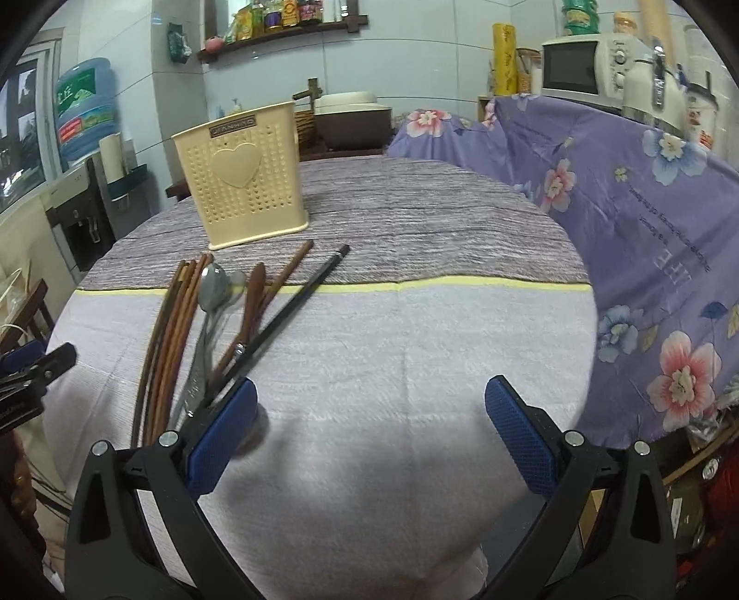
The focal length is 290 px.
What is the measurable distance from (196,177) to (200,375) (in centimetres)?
22.7

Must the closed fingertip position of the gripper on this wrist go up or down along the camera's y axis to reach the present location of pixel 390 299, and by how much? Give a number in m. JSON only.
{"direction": "up", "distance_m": 0.035}

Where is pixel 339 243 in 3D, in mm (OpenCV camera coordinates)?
(-33, -58, 299)

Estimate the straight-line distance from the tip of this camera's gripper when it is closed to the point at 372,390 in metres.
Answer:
0.03

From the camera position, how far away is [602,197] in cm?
44.2

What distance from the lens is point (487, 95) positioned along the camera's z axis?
101.2 cm

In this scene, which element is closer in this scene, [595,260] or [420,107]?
[595,260]

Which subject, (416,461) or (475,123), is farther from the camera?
(475,123)

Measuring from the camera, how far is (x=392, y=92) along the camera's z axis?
3.377 feet

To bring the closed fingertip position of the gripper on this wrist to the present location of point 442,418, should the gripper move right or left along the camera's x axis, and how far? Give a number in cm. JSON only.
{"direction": "right", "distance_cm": 3.7}

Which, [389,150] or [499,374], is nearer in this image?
[499,374]

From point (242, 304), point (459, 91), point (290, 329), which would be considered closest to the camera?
point (290, 329)

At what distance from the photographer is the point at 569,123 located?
0.52 m

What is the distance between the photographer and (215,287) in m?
0.23

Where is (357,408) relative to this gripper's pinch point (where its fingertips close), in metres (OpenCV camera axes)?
(-0.008, 0.024, 0.018)

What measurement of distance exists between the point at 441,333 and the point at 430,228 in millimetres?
160

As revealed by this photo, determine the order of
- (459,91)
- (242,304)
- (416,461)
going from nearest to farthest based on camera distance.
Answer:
(416,461), (242,304), (459,91)

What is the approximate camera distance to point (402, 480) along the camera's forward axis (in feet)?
0.37

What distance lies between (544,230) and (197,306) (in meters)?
0.40

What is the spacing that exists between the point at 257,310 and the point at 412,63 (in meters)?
1.31

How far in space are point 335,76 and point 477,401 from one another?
4.409ft

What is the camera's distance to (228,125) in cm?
23.0

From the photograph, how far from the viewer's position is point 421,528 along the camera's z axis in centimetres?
9.3

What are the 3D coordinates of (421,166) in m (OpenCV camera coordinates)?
(0.104, -0.267, 0.526)

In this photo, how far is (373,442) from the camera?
0.429ft

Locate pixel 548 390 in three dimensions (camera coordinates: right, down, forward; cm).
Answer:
(10.8, 5.7, 14.2)

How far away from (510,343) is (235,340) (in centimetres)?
19.5
